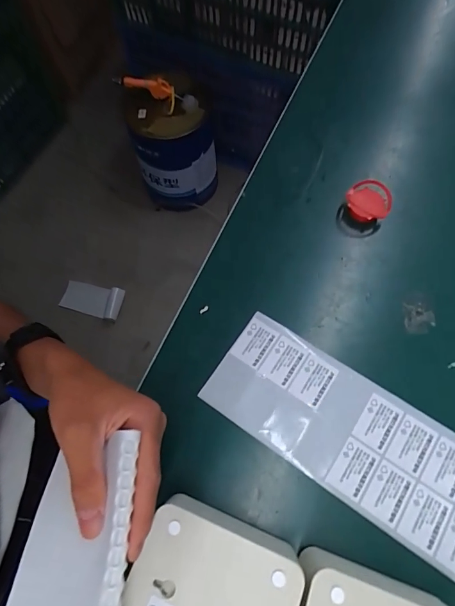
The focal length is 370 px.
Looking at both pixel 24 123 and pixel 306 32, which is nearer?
pixel 306 32

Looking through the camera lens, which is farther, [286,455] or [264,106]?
[264,106]

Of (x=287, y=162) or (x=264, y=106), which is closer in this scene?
(x=287, y=162)

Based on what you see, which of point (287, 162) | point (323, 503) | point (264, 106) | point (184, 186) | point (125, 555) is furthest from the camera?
point (184, 186)

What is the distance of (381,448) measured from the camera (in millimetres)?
305

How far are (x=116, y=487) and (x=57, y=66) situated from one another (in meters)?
1.281

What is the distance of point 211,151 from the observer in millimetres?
1044

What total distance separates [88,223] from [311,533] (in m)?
1.133

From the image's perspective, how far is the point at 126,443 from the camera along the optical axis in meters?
0.238

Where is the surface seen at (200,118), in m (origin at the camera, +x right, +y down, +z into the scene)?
(-0.069, -0.466, 0.945)

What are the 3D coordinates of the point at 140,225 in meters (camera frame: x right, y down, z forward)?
(-0.281, -0.250, 1.205)

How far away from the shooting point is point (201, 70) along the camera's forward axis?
0.992 m

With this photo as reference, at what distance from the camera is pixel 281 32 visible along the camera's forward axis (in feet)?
2.736

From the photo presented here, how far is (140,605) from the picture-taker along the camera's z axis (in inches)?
9.03

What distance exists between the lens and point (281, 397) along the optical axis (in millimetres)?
323

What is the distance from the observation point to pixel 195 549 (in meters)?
0.239

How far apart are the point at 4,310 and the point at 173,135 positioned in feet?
2.343

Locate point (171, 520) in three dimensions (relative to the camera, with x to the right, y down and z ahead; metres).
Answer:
(-0.037, 0.142, 0.244)

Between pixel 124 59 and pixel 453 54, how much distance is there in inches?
35.04

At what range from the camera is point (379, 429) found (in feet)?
1.015

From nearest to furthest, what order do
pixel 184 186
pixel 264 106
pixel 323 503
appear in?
pixel 323 503, pixel 264 106, pixel 184 186

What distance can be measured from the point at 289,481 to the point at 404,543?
9.2 cm

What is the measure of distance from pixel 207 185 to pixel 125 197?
0.298 m
